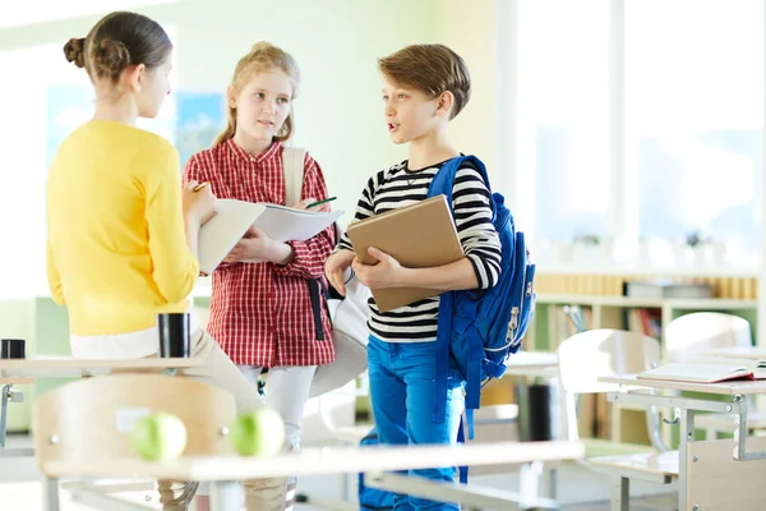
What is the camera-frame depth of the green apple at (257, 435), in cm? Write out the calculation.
Edges: (230, 433), (284, 432)
Actual span across the line of sight ≈ 8.0 cm
Span in pixels = √((284 - 230)² + (433 - 432)²) = 54 px
Focal length ≈ 1860 px
Distance = focal length × actual span / span in pixels = 1860 × 8.0 / 54 = 275.6 cm
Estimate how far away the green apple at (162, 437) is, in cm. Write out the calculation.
Edges: (131, 437), (187, 437)
Actual span across the line of sight ≈ 8.0 cm
Span in pixels = 187 - 131 = 56 px
Distance = focal length × actual span / span in pixels = 1860 × 8.0 / 56 = 265.7 cm
